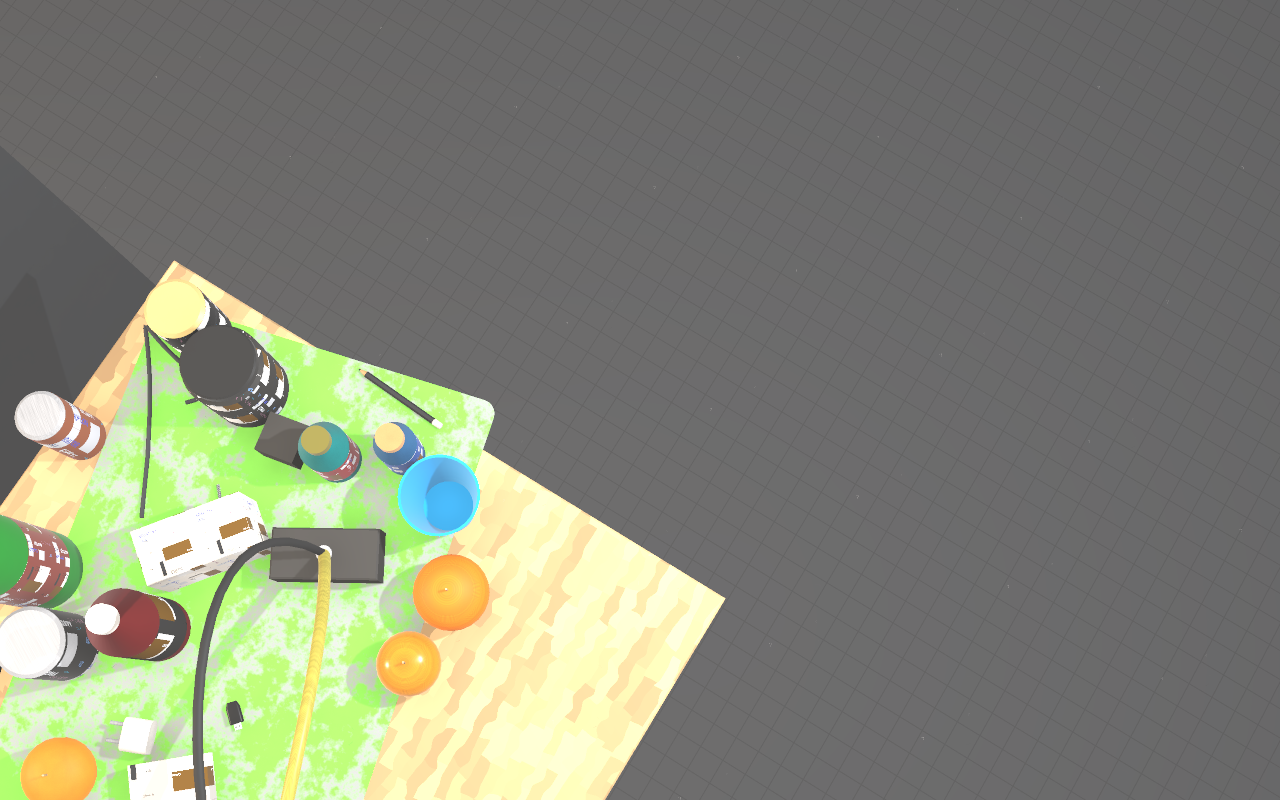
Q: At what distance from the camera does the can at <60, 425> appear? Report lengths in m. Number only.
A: 1.58
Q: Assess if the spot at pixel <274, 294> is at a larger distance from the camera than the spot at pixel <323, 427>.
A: yes
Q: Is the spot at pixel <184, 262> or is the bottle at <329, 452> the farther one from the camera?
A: spot at pixel <184, 262>
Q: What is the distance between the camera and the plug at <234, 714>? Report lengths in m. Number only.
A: 1.64
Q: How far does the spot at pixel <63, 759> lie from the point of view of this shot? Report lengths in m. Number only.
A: 1.57
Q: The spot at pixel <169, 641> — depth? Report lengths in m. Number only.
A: 1.60
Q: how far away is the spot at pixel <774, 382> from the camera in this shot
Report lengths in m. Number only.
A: 2.69
